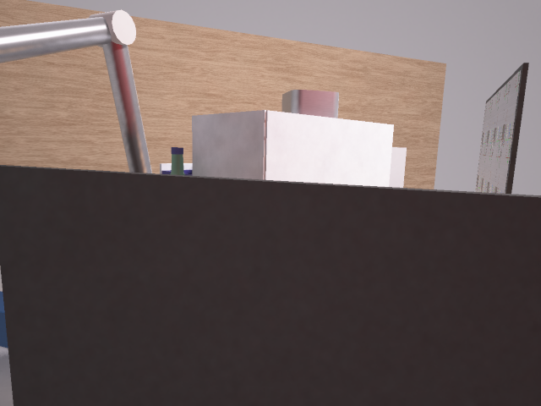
The spot at 165,169 and the bin @ 311,102: distance? I need it in metres. Number only.
Answer:
0.497
Which sits further from the lens, the bin @ 311,102 or the spot at 421,282?
Answer:
bin @ 311,102
Which is farther out, the spot at 165,169 or the spot at 510,163?
Answer:
spot at 165,169
The spot at 227,161 and the spot at 98,241: which is further from the camera?
Answer:
spot at 227,161
Measure the spot at 98,241 to the spot at 521,259, straight line. I need it in metres. Number only.
Answer:
0.588
